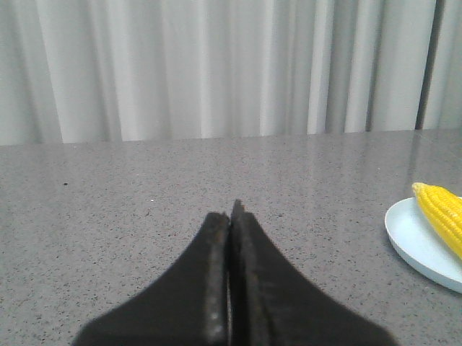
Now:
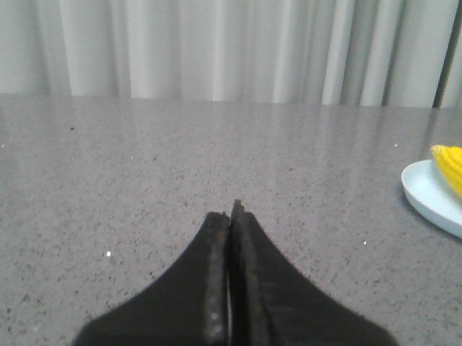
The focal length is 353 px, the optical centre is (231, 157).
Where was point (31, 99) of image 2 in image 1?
[23, 150]
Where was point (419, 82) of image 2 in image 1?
[399, 106]
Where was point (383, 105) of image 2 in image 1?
[367, 131]
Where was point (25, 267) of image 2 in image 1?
out of view
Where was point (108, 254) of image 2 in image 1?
hidden
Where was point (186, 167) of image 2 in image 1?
[179, 221]
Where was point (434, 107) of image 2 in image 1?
[417, 129]
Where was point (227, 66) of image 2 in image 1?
[213, 104]
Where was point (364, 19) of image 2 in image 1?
[341, 51]
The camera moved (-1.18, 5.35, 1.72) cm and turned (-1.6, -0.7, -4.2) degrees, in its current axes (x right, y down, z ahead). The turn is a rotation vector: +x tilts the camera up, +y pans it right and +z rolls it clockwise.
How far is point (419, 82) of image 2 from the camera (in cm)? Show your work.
In image 1: (399, 106)
Lens distortion: small
Corrected for the turn = (399, 106) rotated by (1.6, 0.7, 4.2) degrees = (409, 108)
Parallax in y = 108 − 82 = 26 px
Pixels from centre = 108 − 157 = -49 px
Depth = (focal length × move down − pixels from centre × move ahead) / parallax = (353 × 5.35 − (-49) × 1.72) / 26 = (1888.55 − (-84.28)) / 26 = 1972.83 / 26 = 75.9 cm
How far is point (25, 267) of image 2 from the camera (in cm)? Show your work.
In image 1: out of view, so can't triangulate
Depth by eye ≈ 28.0 cm
